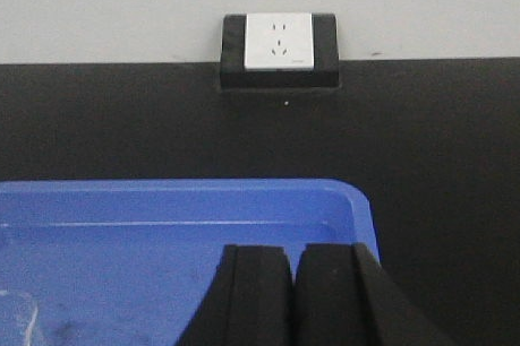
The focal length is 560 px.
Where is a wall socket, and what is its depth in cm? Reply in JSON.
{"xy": [279, 37], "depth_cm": 70.6}
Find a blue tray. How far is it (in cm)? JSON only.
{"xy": [116, 257], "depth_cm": 43.4}
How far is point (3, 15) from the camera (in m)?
0.740
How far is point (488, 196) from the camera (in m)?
0.498
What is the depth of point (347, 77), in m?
0.716
